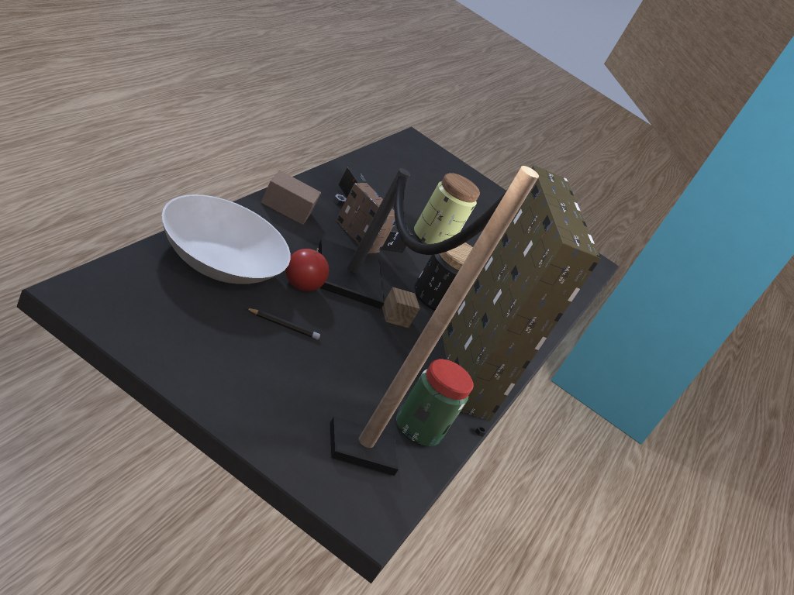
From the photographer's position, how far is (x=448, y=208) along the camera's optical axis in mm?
1679

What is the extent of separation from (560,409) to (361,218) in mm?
1426

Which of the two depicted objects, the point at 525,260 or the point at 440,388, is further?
the point at 525,260

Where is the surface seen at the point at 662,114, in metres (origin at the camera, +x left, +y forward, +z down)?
(-1.496, 5.682, -1.033)

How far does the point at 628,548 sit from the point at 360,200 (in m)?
1.328

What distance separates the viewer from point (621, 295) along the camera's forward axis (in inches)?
109.50

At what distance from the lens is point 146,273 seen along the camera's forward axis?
130.3 cm

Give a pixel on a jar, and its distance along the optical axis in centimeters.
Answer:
[434, 402], 123.5 centimeters

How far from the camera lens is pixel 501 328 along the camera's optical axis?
1.319 meters

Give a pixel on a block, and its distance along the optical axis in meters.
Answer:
(400, 307), 1.461 meters

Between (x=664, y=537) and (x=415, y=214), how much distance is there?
1.279m

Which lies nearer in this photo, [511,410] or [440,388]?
[440,388]

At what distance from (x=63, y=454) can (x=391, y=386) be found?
1001 mm

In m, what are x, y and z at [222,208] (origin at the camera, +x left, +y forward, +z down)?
(0.251, 1.448, -0.127)

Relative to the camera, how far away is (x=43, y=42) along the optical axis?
126.32 inches

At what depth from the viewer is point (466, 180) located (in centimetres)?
171.4

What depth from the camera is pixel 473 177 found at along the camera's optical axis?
6.767 feet

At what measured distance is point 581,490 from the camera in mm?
2590

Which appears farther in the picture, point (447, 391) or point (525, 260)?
point (525, 260)
